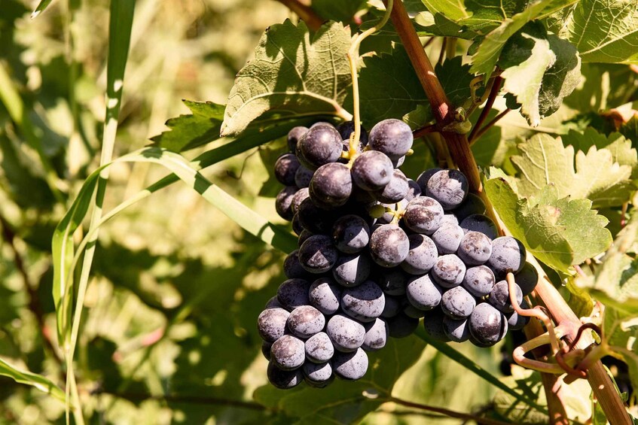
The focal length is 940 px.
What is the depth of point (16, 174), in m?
0.594
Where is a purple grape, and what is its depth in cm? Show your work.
Location: (389, 245)
Edge pixels: (387, 266), (390, 224)
Span in pixels = sqrt((390 - 387)^2 + (266 - 224)^2) = 42 px
Physical span: about 1.5 cm
Distance = focal length * physical span / span in pixels = 940 * 1.5 / 42 = 33.6 cm
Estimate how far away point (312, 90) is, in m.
0.383
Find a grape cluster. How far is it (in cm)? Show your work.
Location: (380, 256)
Edge pixels: (287, 256), (533, 268)
Span in pixels = sqrt((533 - 287)^2 + (268 - 256)^2) = 246 px
Physical span: about 8.8 cm
Distance = focal length * physical span / span in pixels = 940 * 8.8 / 246 = 33.6 cm
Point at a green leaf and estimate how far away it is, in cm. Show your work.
Location: (346, 390)
Edge pixels: (280, 414), (423, 348)
Span in pixels = sqrt((423 - 280)^2 + (414 - 348)^2) = 157 px
Physical span: about 7.5 cm
Distance = focal length * physical span / span in pixels = 940 * 7.5 / 157 = 44.9 cm
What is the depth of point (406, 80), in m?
0.373
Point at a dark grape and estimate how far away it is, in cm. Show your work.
Location: (319, 147)
Edge pixels: (300, 161), (338, 132)
Span in pixels = sqrt((338 - 300)^2 + (161 - 132)^2) = 48 px
Physical span: about 1.7 cm
Distance = focal length * physical span / span in pixels = 940 * 1.7 / 48 = 33.3 cm
